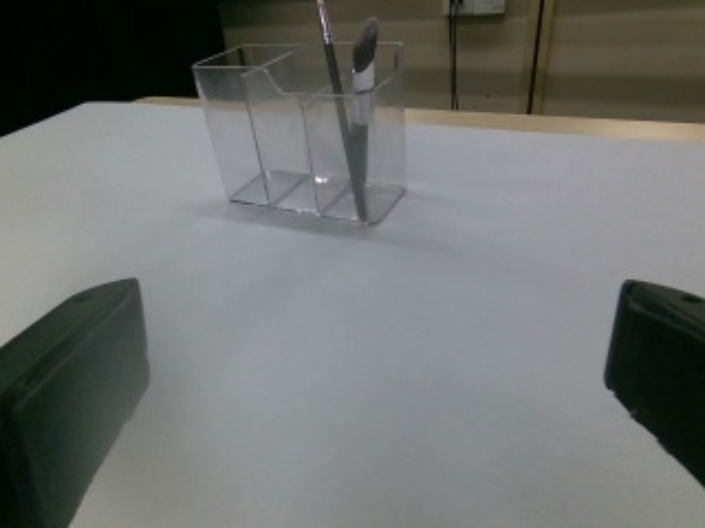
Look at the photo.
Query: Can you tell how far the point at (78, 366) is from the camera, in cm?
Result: ~6.6 centimetres
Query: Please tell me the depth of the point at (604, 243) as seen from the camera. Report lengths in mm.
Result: ~274 millimetres
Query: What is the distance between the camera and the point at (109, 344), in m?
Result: ~0.074 metres
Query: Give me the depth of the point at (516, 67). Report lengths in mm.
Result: ~1411 millimetres
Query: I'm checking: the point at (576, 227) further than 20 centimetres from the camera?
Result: yes
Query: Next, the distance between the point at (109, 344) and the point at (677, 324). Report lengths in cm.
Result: ~8.8 centimetres
